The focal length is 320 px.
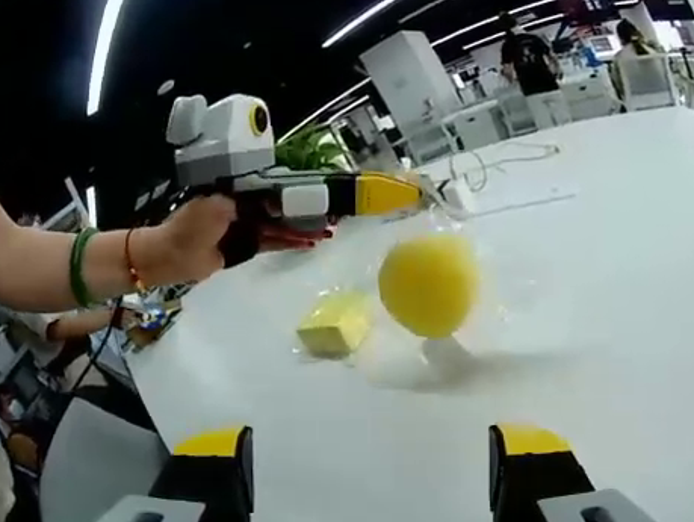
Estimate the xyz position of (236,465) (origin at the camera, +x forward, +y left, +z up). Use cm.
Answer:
(7.7, 3.4, -6.0)

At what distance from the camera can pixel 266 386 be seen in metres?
0.40

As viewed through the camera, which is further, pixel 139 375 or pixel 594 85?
pixel 594 85

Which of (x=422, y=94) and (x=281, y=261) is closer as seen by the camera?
(x=281, y=261)

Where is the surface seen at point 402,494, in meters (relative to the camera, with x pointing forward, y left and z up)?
(0.175, -0.036, -0.160)

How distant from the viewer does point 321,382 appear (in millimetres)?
346

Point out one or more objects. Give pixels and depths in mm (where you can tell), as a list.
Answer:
- yellow silicone block [334, 326]: 356 mm
- white table [670, 310]
- clear bag [477, 257]
- yellow silicone ball [428, 283]: 235 mm

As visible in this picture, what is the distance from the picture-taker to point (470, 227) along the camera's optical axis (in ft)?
1.61

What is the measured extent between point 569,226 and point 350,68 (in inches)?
229.02

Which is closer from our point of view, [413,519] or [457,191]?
[413,519]

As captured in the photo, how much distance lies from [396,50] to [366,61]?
1.885 feet

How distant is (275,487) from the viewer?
23.1 centimetres

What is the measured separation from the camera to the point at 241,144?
215 mm

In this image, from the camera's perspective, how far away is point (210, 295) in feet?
3.97

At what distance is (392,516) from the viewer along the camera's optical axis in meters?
0.16

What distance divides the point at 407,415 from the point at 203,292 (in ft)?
4.53

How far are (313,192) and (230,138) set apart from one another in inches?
2.93

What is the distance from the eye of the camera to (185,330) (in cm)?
96.6
